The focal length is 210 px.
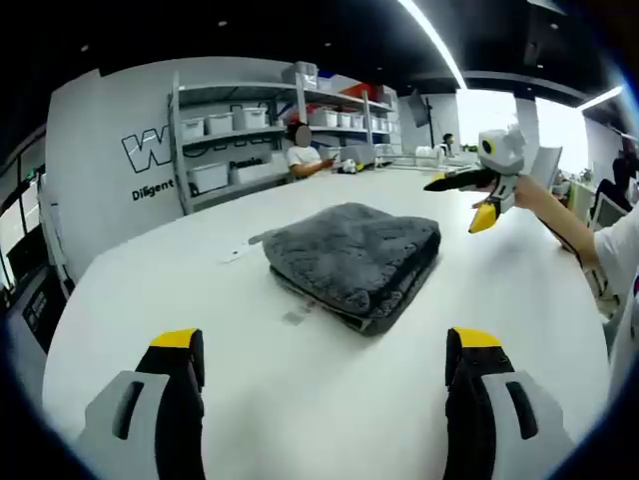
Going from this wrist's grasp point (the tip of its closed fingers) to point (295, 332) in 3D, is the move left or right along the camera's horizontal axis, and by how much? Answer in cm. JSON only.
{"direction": "left", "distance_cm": 2.4}

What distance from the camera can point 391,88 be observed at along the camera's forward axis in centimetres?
434.4

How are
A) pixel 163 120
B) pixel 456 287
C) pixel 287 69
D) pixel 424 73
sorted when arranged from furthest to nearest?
pixel 424 73
pixel 287 69
pixel 163 120
pixel 456 287

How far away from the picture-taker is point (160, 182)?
1790 millimetres

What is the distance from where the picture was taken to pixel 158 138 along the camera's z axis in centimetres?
162.7

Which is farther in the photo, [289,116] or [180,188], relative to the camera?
[289,116]

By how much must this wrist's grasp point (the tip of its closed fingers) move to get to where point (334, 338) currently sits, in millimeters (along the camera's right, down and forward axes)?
(13, 38, 50)

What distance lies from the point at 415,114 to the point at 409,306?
250.9cm

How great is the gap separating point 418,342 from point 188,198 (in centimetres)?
201.0

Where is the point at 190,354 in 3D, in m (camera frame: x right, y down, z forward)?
(-0.059, 0.051, 0.070)

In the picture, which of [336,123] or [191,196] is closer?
[191,196]

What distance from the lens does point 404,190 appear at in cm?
69.7

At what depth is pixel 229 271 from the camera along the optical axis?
0.308m

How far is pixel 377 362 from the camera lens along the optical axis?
0.473ft

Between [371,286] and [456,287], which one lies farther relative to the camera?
[456,287]

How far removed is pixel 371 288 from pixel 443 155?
115.3 centimetres

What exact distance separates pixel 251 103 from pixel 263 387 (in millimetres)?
3104

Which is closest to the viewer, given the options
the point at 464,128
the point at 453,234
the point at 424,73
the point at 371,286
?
the point at 371,286

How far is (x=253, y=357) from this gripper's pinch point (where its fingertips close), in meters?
0.087

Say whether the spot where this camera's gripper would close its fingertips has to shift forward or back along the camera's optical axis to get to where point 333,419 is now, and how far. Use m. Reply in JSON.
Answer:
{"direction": "back", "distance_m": 0.022}

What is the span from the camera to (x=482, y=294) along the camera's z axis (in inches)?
7.27

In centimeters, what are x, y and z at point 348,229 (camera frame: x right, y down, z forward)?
(3.1, -1.1, 25.0)

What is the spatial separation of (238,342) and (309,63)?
3.156 m

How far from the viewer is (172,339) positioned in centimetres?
7.4

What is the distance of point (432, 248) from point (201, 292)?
31.8 centimetres

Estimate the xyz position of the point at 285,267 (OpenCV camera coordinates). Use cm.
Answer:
(-4.1, 3.1, 22.5)

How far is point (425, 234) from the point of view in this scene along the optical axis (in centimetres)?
23.2
